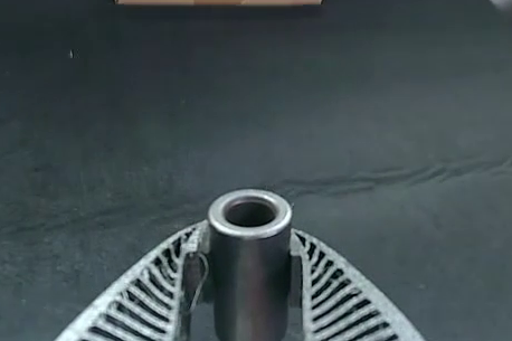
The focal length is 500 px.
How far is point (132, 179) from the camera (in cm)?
30.4
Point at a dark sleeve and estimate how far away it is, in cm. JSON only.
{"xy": [247, 283], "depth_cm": 12.2}
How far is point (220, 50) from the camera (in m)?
0.396
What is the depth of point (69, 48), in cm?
35.2
